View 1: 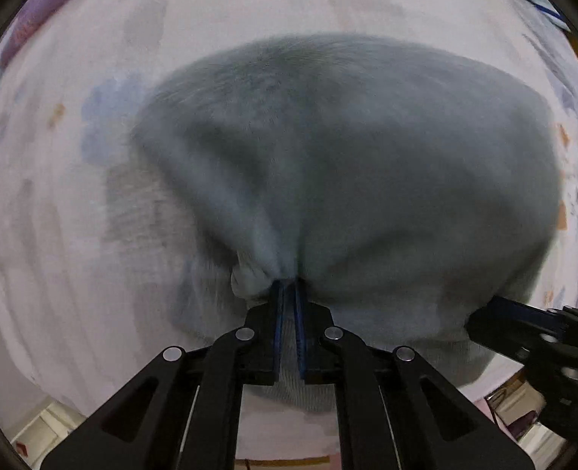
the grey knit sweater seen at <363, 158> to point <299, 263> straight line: 79 mm
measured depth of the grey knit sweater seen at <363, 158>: 138 mm
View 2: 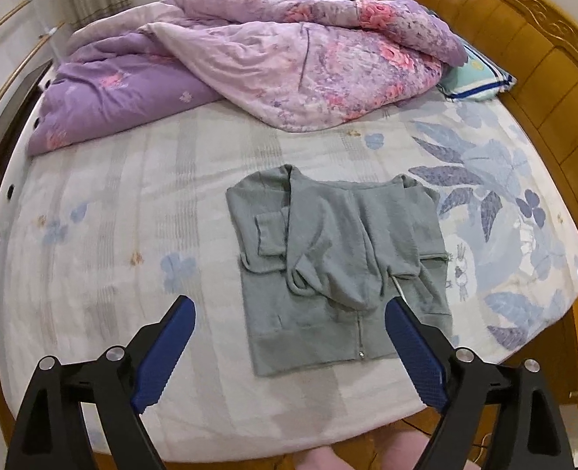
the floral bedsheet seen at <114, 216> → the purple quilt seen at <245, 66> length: 520 mm
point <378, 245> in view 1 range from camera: 144 mm
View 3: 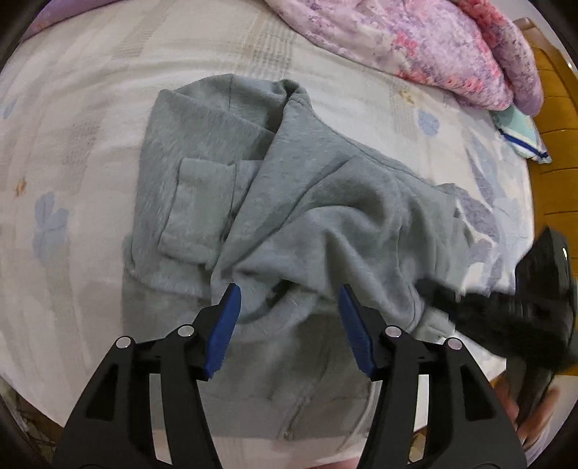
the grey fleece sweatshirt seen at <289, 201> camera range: 188 mm
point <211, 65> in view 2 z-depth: 610 mm
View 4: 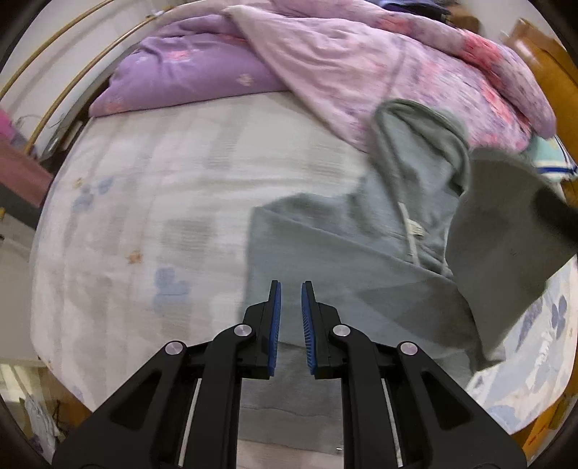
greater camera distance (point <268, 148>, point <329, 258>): point <268, 148>
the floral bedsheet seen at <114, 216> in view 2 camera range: 544 mm
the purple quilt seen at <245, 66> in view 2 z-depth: 616 mm
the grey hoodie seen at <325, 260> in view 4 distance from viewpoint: 324 mm
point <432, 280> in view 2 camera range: 492 mm
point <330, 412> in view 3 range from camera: 222 mm
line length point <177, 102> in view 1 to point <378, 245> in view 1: 189 mm
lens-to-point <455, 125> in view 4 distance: 294 mm
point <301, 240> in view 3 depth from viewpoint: 169 mm
